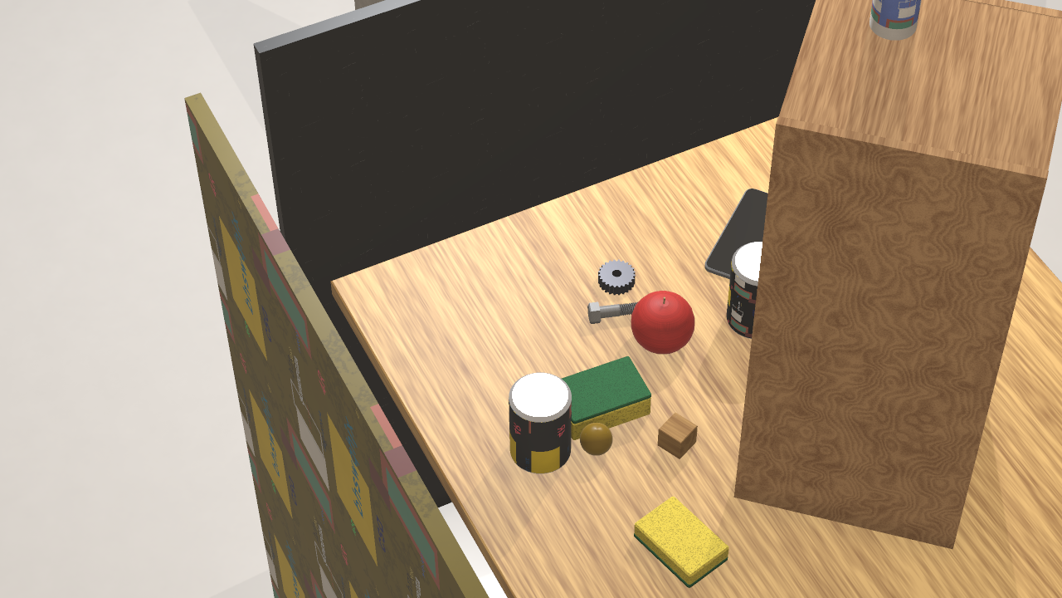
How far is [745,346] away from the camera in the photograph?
2671 millimetres

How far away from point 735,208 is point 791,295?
60.3 centimetres

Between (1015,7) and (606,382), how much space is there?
2.324 feet

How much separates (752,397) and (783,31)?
0.853 metres

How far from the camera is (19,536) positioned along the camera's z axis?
3.469 m

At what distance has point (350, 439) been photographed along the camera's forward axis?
2.227 meters

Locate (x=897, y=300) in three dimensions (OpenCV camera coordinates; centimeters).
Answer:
(37.8, 0.1, 218.3)

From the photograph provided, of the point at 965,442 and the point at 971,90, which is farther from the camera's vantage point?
the point at 965,442

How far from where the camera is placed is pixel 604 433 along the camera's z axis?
253.6cm

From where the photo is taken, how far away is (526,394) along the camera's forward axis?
8.147ft

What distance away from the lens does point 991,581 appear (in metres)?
2.438

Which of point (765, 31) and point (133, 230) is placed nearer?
point (765, 31)

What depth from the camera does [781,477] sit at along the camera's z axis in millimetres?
2463

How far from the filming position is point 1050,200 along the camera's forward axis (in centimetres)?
394.8

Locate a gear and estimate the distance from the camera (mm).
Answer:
(616, 277), 2727 mm

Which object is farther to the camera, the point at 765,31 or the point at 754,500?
the point at 765,31

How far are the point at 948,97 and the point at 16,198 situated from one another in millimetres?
2343

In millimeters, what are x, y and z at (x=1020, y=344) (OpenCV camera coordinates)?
(618, 57, 2670)
